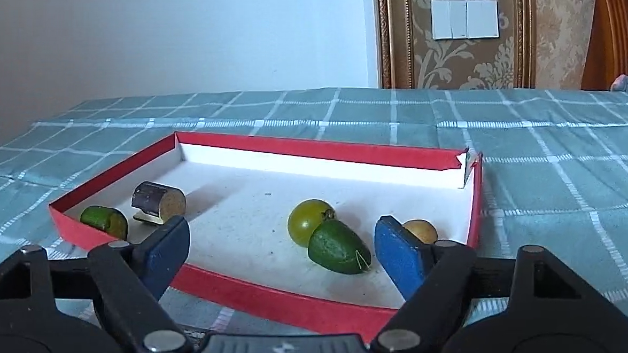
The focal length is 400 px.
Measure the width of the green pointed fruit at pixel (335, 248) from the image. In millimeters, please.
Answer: 28 mm
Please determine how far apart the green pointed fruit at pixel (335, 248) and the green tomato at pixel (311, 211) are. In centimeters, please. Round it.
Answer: 3 cm
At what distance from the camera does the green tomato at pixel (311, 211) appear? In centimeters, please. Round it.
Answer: 26 cm
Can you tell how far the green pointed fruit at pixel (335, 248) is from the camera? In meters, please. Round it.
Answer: 0.24 m
